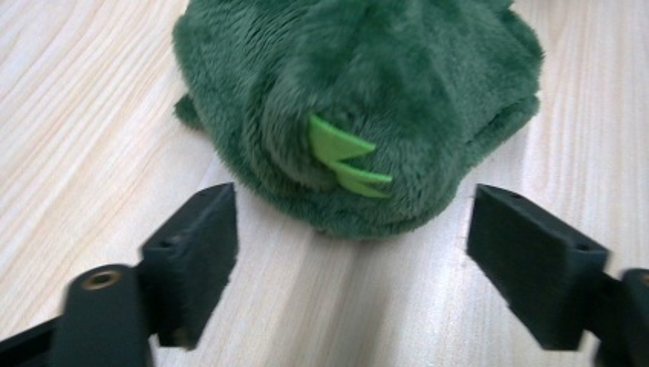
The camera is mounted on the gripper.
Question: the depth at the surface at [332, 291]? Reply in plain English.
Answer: Measured from the camera, the surface at [332, 291] is 14.3 cm away.

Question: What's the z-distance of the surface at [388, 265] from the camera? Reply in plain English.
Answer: From the lens, the surface at [388, 265] is about 14.7 cm away.

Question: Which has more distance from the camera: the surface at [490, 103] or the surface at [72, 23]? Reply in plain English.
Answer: Between the surface at [490, 103] and the surface at [72, 23], the one that lies farther from the camera is the surface at [72, 23].

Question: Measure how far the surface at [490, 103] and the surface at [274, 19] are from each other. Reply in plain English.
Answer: A string stretched from the surface at [490, 103] to the surface at [274, 19] would measure 9.1 cm.

